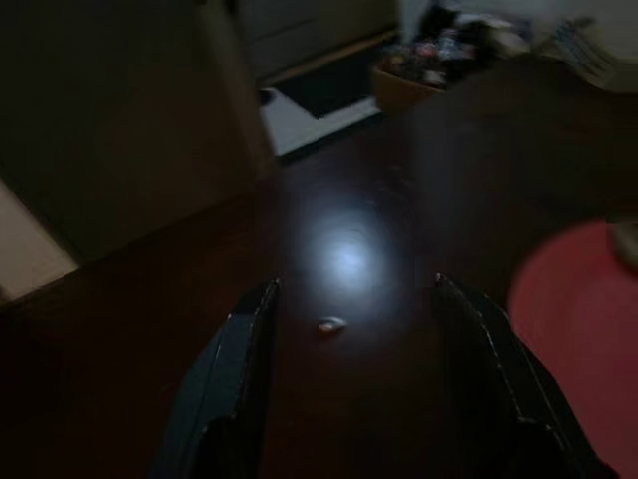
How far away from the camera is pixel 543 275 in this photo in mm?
270

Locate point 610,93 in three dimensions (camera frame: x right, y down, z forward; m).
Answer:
(0.322, -0.162, 0.455)

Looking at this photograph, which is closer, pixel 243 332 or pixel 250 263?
pixel 243 332

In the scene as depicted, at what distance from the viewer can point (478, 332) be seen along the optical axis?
0.08m

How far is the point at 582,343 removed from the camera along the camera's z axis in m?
0.23

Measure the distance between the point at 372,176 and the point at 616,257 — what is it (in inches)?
9.09

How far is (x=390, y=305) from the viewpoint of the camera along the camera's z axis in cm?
30.0

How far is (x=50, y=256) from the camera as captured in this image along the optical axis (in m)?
0.83

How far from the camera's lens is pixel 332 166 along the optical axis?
1.542 feet

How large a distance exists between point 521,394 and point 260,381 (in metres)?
0.05

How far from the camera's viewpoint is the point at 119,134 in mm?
860

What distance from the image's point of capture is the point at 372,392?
0.25 meters

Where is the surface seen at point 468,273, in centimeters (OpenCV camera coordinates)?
(10.8, 2.6, 30.3)

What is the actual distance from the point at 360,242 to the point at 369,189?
0.266 feet

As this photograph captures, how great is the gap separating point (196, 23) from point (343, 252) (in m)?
0.74

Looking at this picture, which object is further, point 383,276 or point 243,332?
point 383,276

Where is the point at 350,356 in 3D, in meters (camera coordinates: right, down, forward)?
(0.019, 0.079, 0.274)

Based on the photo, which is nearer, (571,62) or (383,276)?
(383,276)

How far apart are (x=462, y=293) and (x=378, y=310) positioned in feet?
0.69

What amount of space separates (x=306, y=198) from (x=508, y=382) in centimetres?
37.0

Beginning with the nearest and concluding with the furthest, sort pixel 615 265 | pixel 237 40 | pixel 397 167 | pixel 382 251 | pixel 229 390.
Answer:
pixel 229 390, pixel 615 265, pixel 382 251, pixel 397 167, pixel 237 40

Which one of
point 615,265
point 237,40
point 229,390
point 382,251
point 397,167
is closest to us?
point 229,390

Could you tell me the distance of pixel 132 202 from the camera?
0.89m
